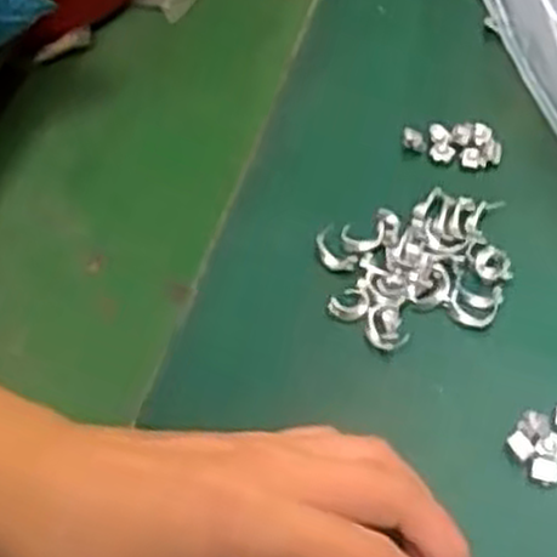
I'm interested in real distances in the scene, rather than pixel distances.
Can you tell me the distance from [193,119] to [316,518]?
3.775 ft

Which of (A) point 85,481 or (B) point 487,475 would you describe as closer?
(A) point 85,481

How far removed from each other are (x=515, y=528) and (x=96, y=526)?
0.138m

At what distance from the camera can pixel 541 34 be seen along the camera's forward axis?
279mm

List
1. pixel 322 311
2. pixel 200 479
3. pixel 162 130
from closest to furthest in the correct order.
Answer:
pixel 200 479, pixel 322 311, pixel 162 130

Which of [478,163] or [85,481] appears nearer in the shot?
[85,481]

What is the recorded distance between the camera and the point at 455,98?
1.340ft

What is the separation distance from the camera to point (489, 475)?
332 millimetres

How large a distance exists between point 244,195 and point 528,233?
0.381ft

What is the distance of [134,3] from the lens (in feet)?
4.793

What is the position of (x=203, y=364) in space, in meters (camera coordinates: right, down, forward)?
(-0.028, 0.031, 0.363)

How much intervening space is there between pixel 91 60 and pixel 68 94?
68 millimetres

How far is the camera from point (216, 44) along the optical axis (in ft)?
4.733

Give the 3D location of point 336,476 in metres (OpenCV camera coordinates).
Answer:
(0.017, 0.058, 0.288)

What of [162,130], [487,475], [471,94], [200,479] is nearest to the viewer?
[200,479]

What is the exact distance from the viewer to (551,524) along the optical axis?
1.054 feet

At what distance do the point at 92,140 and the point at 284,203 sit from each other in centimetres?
100.6

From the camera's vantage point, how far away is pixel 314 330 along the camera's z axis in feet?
1.191

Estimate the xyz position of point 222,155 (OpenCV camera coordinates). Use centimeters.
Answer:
(-7.9, -17.4, 134.7)

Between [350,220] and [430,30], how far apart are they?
11.8cm

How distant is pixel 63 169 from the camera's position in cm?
133.0

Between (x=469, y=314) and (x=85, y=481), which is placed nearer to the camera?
(x=85, y=481)

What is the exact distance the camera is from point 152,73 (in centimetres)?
141.0
